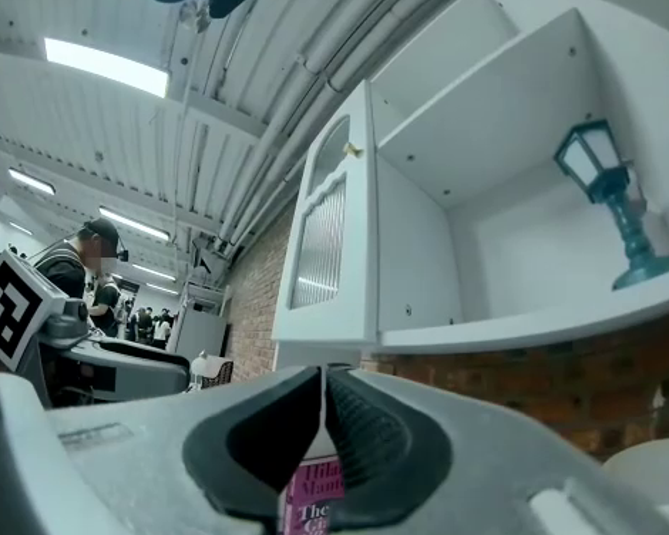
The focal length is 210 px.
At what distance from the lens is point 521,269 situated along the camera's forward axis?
31.0 cm

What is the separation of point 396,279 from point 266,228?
220.9cm

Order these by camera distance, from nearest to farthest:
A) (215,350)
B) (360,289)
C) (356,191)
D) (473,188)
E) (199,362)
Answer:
(360,289), (356,191), (473,188), (199,362), (215,350)

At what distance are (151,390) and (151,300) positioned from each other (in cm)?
598.8

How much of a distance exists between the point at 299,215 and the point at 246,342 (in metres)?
1.51

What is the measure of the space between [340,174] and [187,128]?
2088 mm

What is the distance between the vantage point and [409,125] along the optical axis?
0.30m

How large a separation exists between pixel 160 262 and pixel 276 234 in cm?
408.1

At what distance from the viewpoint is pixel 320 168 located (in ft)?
1.80

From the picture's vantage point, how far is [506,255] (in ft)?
1.11

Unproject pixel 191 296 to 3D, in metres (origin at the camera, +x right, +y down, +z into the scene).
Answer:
(-2.029, 0.435, 2.700)

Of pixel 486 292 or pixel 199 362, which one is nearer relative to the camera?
pixel 486 292

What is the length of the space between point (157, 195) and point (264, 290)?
2.41 meters

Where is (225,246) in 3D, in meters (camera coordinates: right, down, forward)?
(-1.641, -0.303, 3.007)

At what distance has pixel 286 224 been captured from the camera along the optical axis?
1.73 metres

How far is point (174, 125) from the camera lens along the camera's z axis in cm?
147.4

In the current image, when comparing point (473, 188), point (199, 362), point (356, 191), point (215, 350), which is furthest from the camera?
point (215, 350)

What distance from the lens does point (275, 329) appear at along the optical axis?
44.5cm

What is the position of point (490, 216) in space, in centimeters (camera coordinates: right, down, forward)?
(31.7, -9.9, 37.9)

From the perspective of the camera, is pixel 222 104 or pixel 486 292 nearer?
pixel 486 292

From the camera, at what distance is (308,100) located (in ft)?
3.94

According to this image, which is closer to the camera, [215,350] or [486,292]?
[486,292]

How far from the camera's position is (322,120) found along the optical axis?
45.99 inches
